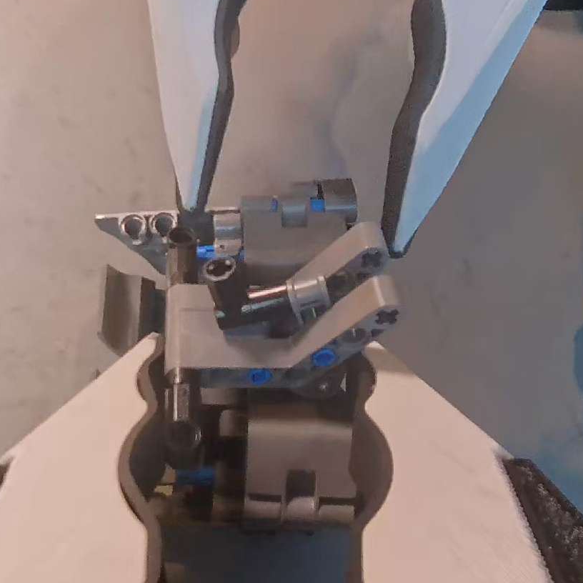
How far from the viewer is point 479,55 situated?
12.6 centimetres

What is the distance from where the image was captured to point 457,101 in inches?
4.99

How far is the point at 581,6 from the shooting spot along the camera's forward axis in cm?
31.2

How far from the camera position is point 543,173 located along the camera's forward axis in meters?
0.25

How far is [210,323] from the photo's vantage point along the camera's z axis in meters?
0.12
